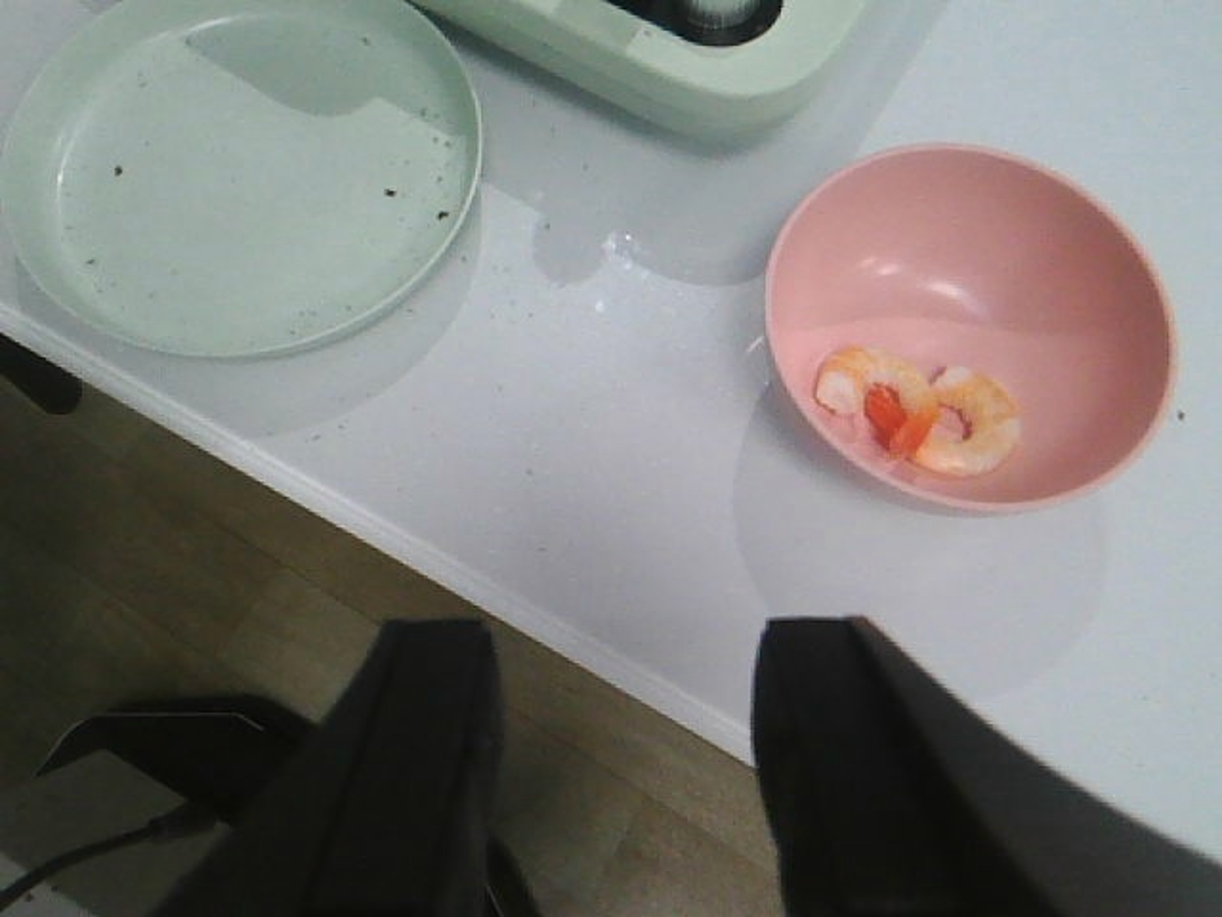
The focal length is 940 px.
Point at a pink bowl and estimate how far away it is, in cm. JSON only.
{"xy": [940, 256], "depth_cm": 36.1}
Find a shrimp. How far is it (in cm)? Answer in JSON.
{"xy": [974, 449], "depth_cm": 34.1}
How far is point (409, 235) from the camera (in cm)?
37.7
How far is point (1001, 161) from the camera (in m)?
0.333
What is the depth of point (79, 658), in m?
1.098
